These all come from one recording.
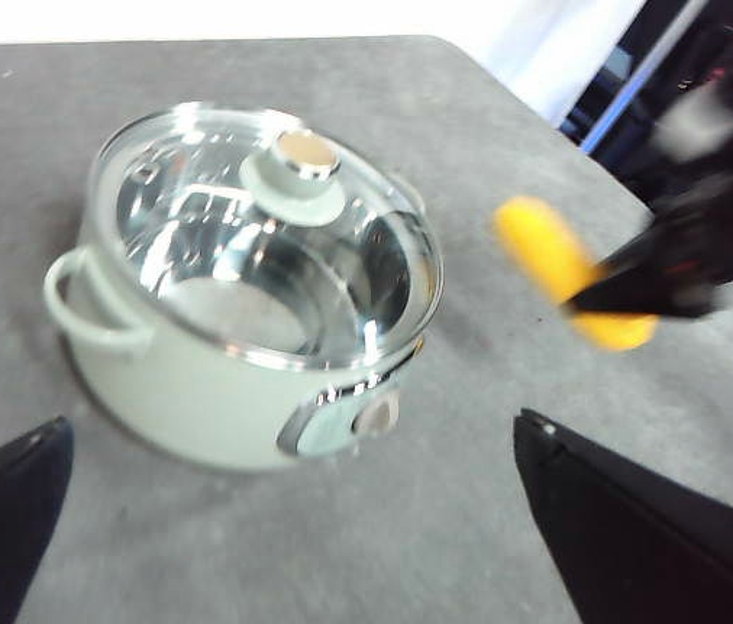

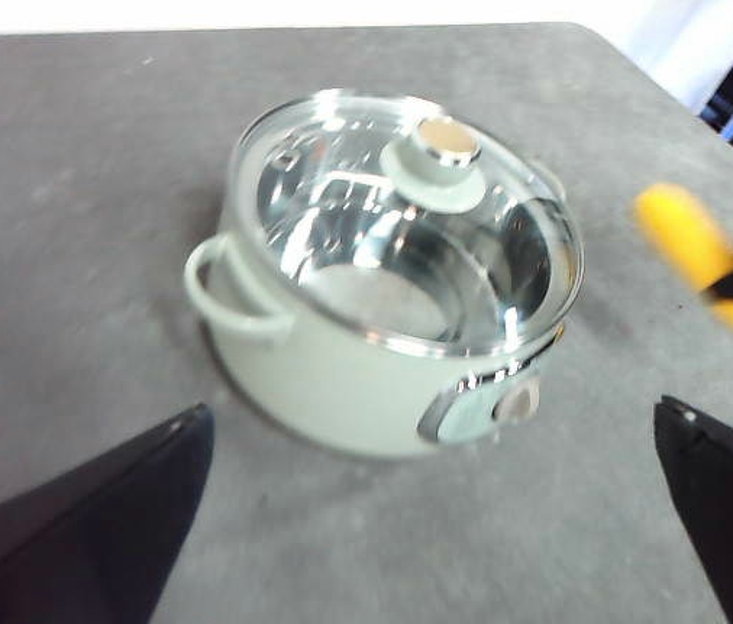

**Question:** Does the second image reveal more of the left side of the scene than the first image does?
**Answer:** Yes.

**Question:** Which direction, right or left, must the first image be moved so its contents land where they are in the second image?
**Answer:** Right.

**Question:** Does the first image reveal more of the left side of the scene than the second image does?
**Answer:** No.

